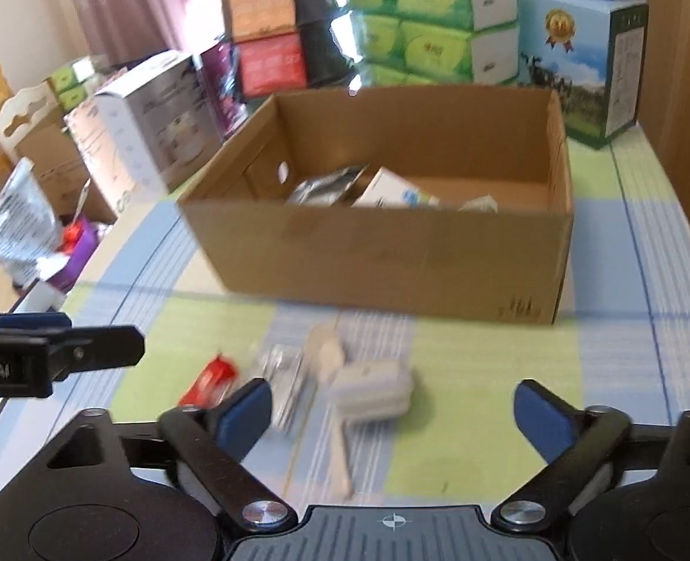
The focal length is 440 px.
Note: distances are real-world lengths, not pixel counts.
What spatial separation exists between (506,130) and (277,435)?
1.269 ft

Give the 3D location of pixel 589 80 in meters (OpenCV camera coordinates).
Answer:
(0.304, -0.257, 0.454)

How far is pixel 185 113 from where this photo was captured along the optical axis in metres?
0.62

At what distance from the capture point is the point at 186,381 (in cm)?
40.6

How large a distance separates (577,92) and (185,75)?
1.851 feet

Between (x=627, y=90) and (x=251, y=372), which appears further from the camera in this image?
(x=627, y=90)

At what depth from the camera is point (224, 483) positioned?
0.07m

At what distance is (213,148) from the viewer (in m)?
0.69

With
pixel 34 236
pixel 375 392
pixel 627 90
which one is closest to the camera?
pixel 375 392

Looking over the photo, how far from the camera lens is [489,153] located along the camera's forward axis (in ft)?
1.55

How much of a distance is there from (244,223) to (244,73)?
0.36 m

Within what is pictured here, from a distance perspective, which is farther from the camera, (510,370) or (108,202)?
(108,202)

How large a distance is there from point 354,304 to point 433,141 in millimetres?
218

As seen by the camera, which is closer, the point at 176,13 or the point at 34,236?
the point at 34,236

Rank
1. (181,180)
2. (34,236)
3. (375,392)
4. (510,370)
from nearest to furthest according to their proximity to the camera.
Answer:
(375,392) → (510,370) → (181,180) → (34,236)

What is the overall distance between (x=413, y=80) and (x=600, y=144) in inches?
10.97

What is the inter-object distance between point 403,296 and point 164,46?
1.69 m

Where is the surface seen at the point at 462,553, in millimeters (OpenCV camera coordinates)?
(15, 36, 49)

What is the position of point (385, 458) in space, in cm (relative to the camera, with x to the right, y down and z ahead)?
(2.8, 13.5, 31.4)

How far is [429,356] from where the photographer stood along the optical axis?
37.0cm

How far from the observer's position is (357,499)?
29.6cm

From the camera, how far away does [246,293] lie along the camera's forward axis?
0.46 metres

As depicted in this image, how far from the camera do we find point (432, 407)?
1.100ft
